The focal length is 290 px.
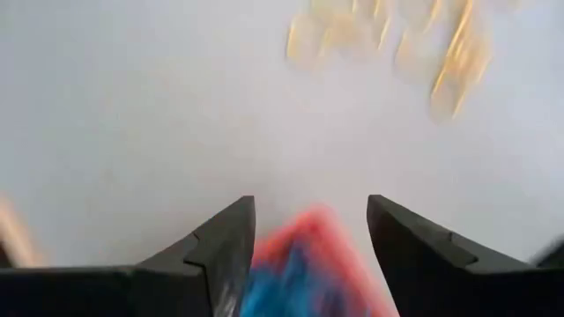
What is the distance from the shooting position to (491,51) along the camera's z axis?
249mm

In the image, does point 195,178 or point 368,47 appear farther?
point 368,47

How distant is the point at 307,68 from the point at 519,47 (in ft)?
0.653

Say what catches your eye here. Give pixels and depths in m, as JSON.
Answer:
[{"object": "blurred red basket", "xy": [330, 246], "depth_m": 0.212}]

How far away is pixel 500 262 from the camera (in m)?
0.060

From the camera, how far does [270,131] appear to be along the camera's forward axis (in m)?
0.210

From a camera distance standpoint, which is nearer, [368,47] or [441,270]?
[441,270]

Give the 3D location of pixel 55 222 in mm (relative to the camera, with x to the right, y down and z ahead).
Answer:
(-147, 40, 181)

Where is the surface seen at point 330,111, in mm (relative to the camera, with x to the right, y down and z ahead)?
(34, -37, 219)

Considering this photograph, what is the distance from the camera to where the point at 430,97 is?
0.236m

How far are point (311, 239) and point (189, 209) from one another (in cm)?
8.8

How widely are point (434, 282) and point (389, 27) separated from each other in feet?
0.722

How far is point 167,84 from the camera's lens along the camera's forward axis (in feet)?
0.650

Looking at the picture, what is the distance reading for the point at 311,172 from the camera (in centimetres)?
21.4

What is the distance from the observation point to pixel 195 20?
0.668 feet

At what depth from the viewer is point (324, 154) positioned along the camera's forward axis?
0.216 metres

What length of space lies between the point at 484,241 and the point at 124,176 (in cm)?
28.2

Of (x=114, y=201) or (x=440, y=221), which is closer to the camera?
(x=114, y=201)
